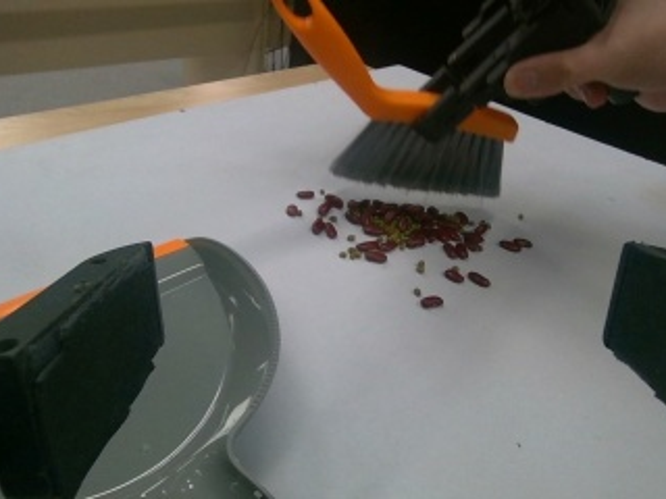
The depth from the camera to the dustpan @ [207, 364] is 8.8 inches.
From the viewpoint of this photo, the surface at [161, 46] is 61.0 inches away.
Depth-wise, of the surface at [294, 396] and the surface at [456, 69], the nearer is the surface at [294, 396].
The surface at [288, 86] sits 24.4 inches from the camera.
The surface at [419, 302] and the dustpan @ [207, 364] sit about 5.3 inches from each other.
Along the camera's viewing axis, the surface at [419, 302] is 11.2 inches out.
